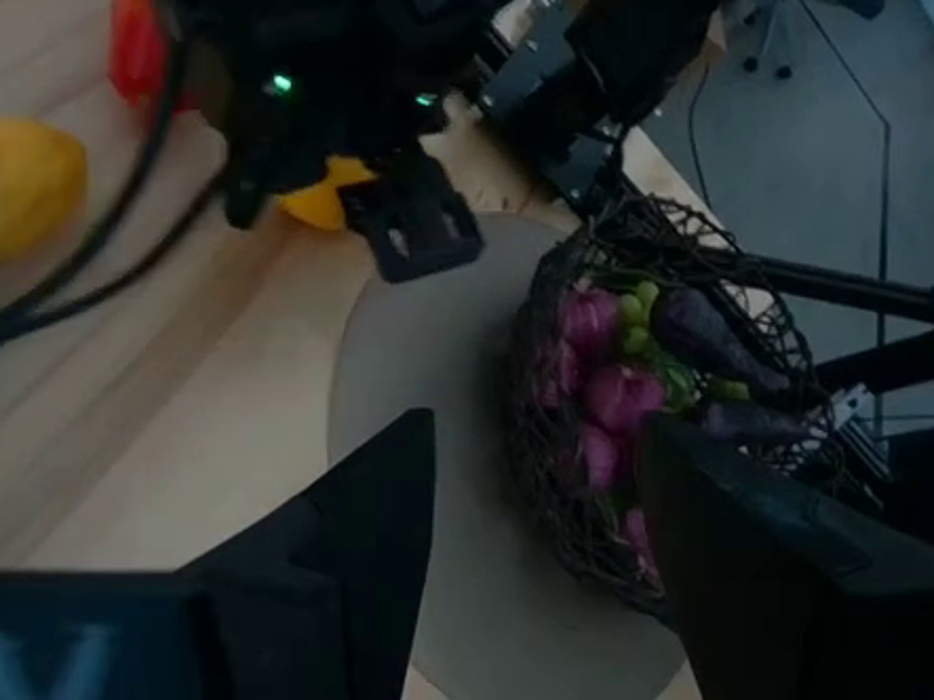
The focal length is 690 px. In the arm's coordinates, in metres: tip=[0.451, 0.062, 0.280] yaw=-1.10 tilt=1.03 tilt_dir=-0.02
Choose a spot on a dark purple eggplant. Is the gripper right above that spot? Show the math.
Dark purple eggplant: at (690, 327)
Spot straight below the gripper: (117, 610)
Error right in the picture ≈ 0.251 m
Error up in the picture ≈ 0.165 m
Picture right, in the arm's axes = (cos(yaw), sin(yaw)) = (cos(-1.10), sin(-1.10)) = (0.454, -0.891)
Picture up, in the arm's axes = (-sin(yaw), cos(yaw)) = (0.891, 0.454)
Move = error right · picture right + error up · picture up = 0.251 · (0.454, -0.891) + 0.165 · (0.891, 0.454) = (0.261, -0.149) m
New position = tip + move = (0.451, 0.062) + (0.261, -0.149) = (0.712, -0.087) m
Length of the move = √(0.261² + (-0.149)²) = 0.301 m
Lined up (within 0.02 m)? 0.301 ≥ 0.02, so no
